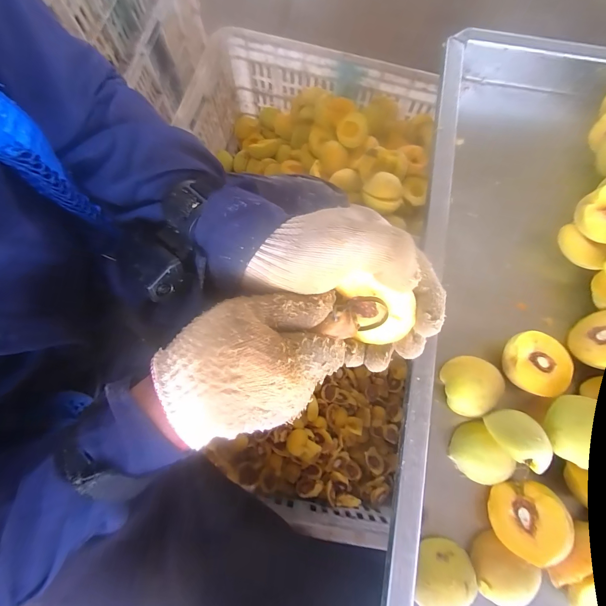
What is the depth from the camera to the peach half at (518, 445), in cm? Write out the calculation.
Edge pixels: (491, 412), (547, 468)
Physical span across the line of sight ≈ 7.7 cm
Apparent span = √((547 − 491)² + (468 − 412)²) = 79 px
Focal length ≈ 320 px
Distance from the camera = focal length × physical span ÷ apparent span = 320 × 7.7 ÷ 79 = 31.2 cm
